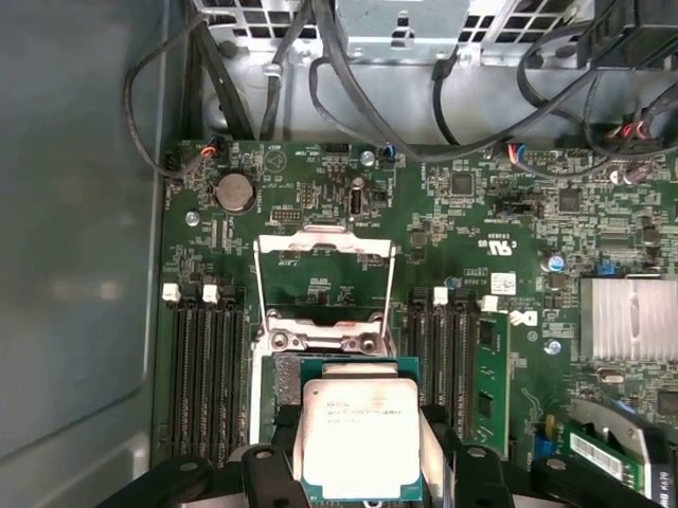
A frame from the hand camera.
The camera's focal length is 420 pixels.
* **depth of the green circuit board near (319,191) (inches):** 9.0
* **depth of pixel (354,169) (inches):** 9.0
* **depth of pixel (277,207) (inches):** 9.0
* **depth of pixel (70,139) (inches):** 6.1
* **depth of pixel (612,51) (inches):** 6.7
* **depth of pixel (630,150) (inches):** 8.6
